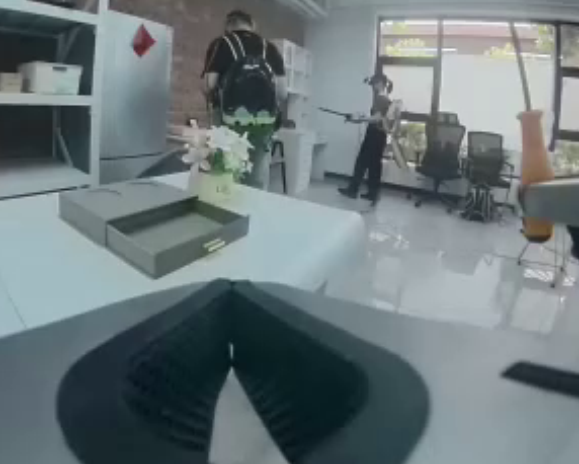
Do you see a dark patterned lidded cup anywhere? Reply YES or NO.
NO
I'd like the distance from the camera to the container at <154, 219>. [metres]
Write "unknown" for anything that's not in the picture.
The container at <154, 219> sits about 0.57 m away.
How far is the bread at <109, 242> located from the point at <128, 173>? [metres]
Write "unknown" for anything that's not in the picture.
unknown
